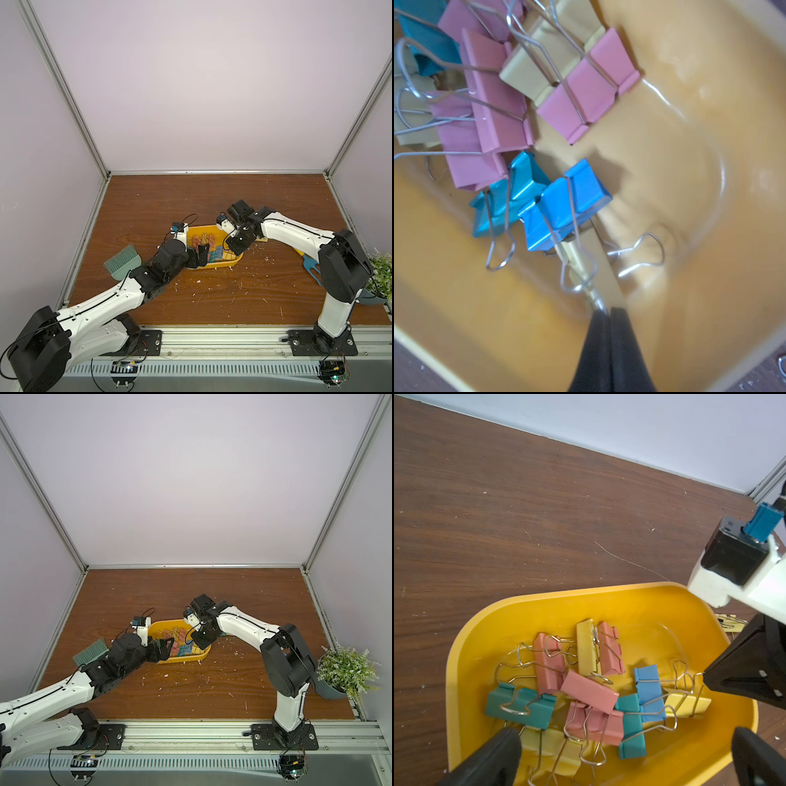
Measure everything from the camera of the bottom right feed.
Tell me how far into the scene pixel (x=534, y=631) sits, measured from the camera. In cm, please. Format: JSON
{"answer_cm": 21.5}
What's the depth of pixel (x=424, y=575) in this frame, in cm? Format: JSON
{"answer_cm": 24.8}
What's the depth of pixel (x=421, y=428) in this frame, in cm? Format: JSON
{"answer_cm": 35.9}
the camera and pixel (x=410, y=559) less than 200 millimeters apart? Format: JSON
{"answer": false}
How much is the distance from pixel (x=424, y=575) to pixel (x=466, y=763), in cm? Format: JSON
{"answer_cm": 22.3}
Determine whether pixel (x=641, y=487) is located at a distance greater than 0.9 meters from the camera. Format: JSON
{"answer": false}
